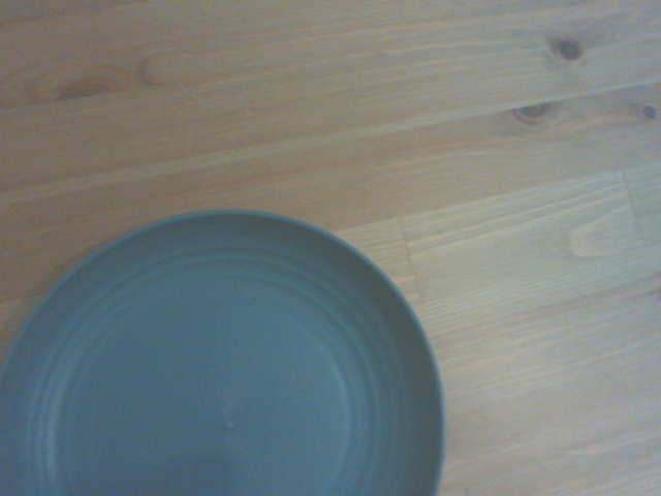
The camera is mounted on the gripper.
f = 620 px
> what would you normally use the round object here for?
serving or eating food
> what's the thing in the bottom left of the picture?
a blue-grey plate
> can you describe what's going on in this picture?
a round, blue-grey plate sits empty on a light wooden surface, partly cut off by the edge of the photo. the wood is made of joined boards with visible grain and a few dark knots. nothing else is on the surface in view.
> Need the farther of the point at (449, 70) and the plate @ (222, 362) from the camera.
the point at (449, 70)
